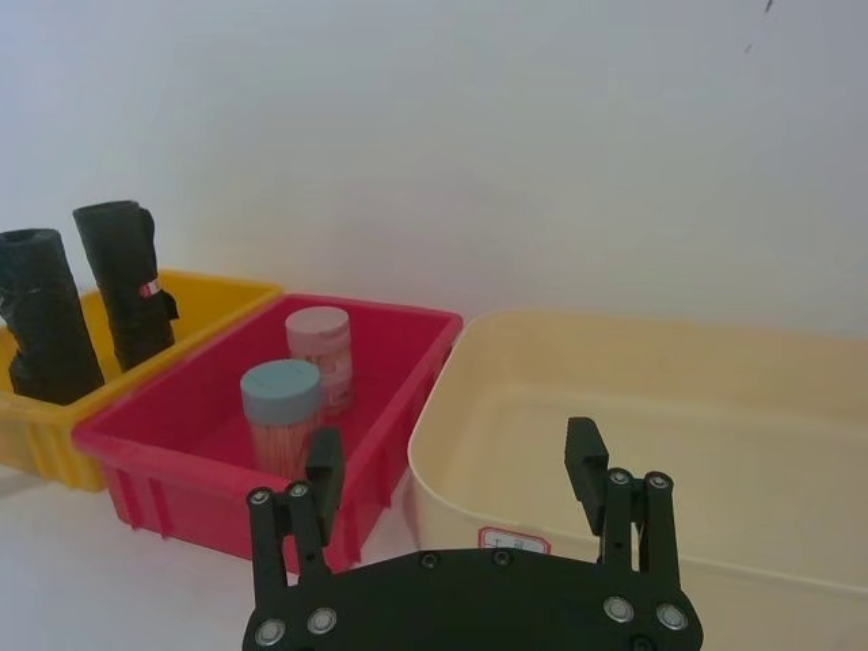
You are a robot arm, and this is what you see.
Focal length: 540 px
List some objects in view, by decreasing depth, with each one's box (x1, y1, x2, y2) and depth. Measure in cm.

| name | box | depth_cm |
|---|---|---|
| black plastic bag roll | [73, 201, 178, 370] | 42.6 |
| beige plastic bin | [410, 312, 868, 651] | 41.4 |
| toothpick container | [285, 307, 353, 415] | 40.2 |
| black plastic bag roll | [0, 229, 104, 404] | 37.3 |
| yellow plastic bin | [0, 270, 281, 491] | 34.9 |
| toothpick container | [240, 359, 321, 480] | 31.9 |
| red plastic bin | [73, 294, 461, 570] | 29.0 |

